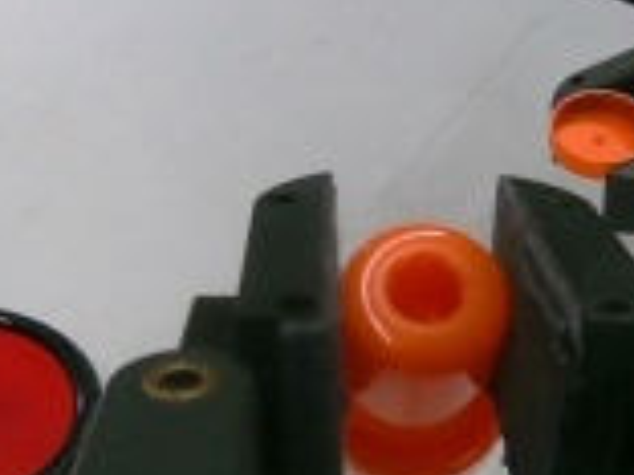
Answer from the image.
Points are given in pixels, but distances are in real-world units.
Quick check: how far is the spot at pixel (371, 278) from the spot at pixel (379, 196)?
22.8 cm
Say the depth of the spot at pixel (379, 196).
32.4 cm
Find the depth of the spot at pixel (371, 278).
9.8 cm
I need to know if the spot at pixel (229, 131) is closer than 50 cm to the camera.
yes
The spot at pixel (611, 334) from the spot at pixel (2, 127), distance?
27.9 cm
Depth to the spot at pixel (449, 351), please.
9.5 cm
